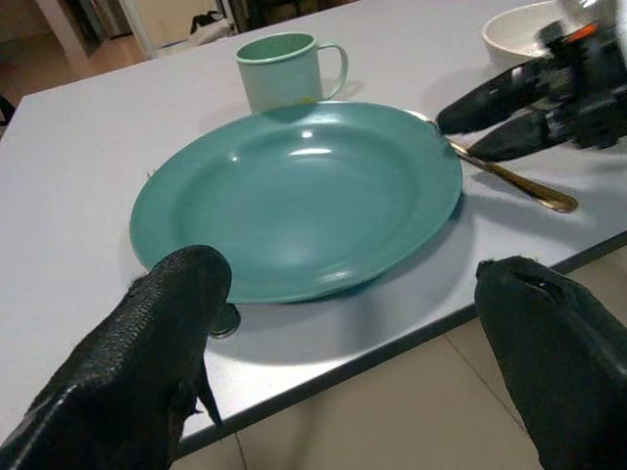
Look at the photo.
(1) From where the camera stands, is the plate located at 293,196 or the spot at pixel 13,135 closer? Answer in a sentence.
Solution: Between the plate located at 293,196 and the spot at pixel 13,135, the one more in the foreground is the plate located at 293,196.
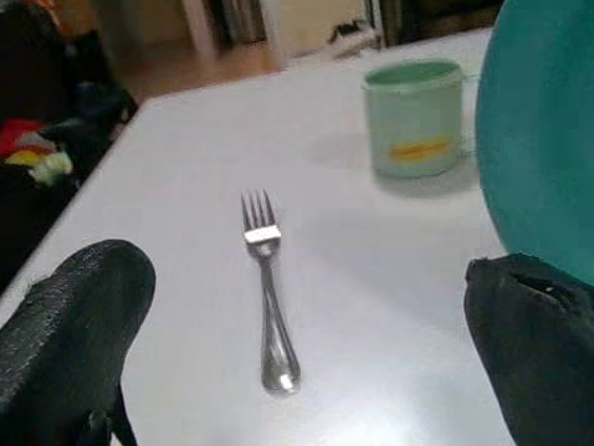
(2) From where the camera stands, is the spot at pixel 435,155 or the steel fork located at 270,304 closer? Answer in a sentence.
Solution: Between the spot at pixel 435,155 and the steel fork located at 270,304, the one more in the foreground is the steel fork located at 270,304.
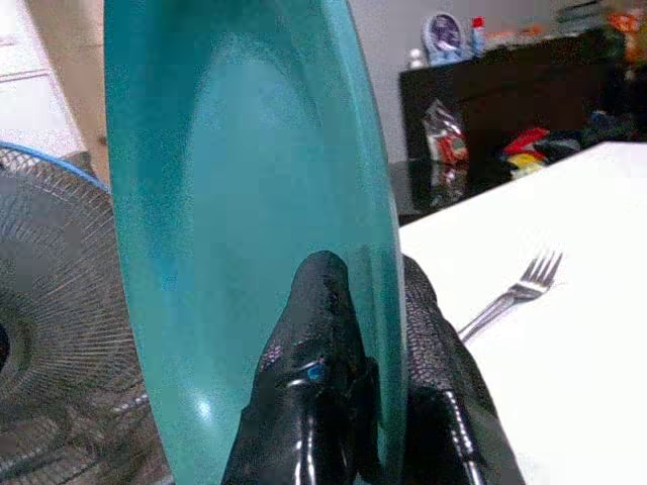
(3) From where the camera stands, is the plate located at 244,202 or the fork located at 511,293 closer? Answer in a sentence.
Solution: Between the plate located at 244,202 and the fork located at 511,293, the one more in the foreground is the plate.
